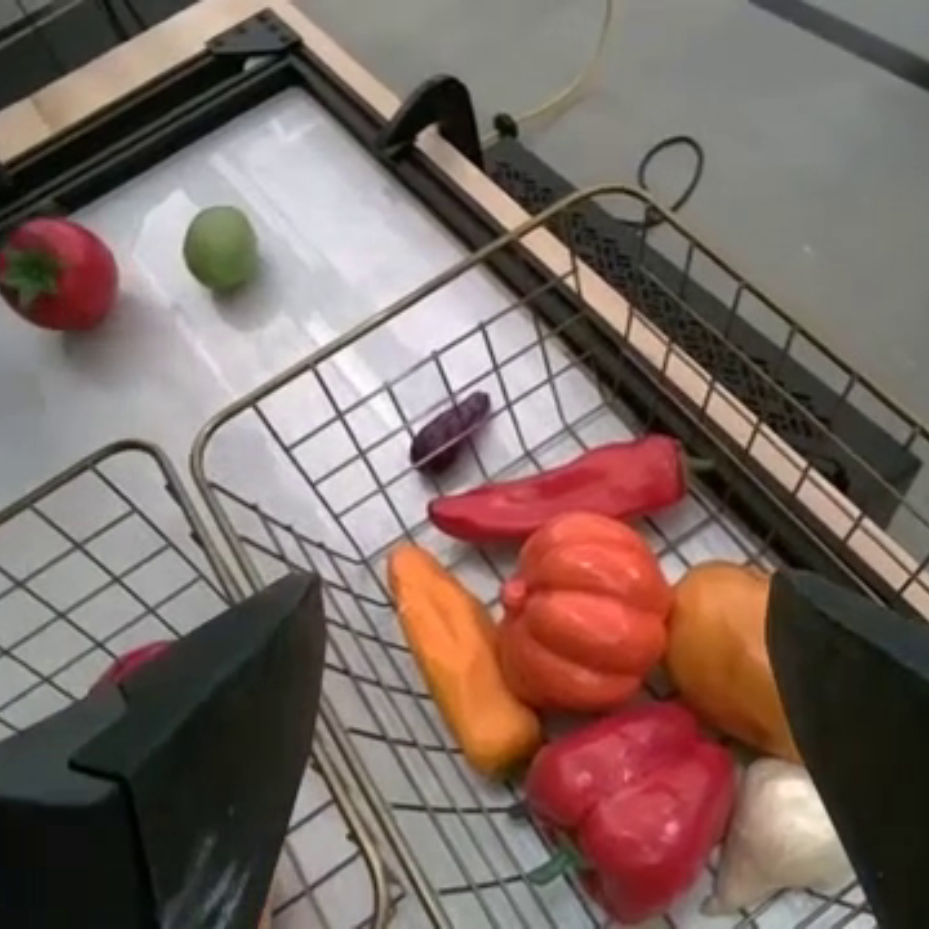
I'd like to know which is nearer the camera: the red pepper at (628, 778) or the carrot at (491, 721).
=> red pepper
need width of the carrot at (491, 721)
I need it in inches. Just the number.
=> 1.3
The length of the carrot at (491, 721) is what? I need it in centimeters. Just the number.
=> 11.6
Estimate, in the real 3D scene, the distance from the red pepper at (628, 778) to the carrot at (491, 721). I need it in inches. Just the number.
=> 2.7
